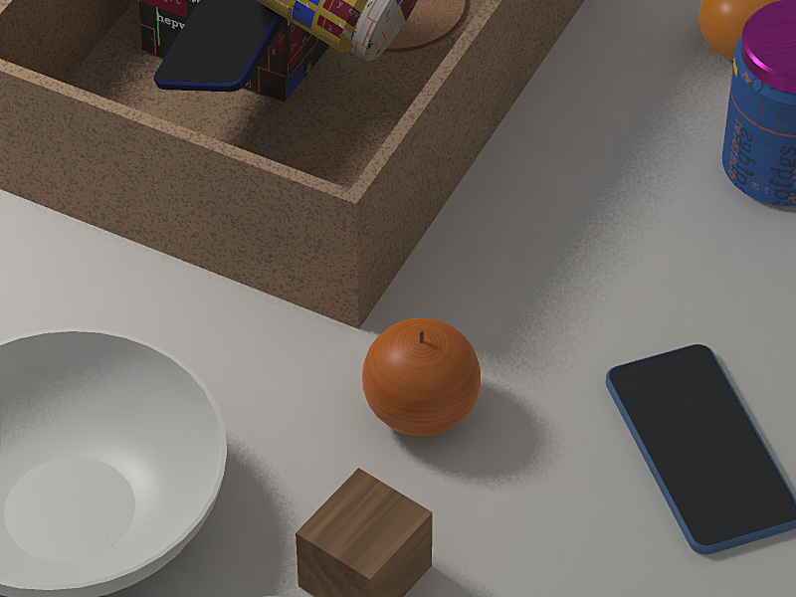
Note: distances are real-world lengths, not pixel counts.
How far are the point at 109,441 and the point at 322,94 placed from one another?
33.8 cm

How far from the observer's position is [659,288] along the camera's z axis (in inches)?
71.50

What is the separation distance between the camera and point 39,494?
1.701m

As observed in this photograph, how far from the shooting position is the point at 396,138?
1740 millimetres

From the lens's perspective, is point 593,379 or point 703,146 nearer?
point 593,379

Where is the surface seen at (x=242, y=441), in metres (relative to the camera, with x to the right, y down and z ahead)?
(-0.098, 0.090, 1.733)

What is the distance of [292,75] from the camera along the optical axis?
191.6 cm

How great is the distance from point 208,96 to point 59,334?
0.929 ft

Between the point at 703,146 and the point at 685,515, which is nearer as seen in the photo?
the point at 685,515

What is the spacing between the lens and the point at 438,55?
195.8cm

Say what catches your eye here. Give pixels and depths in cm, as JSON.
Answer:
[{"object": "phone", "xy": [702, 449], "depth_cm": 171.7}]

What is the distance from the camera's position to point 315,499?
1702 mm

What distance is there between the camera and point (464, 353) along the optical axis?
1.701 metres

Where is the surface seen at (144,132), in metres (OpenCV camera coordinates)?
(-0.162, -0.106, 1.755)

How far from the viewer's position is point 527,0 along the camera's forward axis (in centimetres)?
187.6

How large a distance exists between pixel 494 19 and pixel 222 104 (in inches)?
8.63

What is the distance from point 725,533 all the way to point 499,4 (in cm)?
39.4
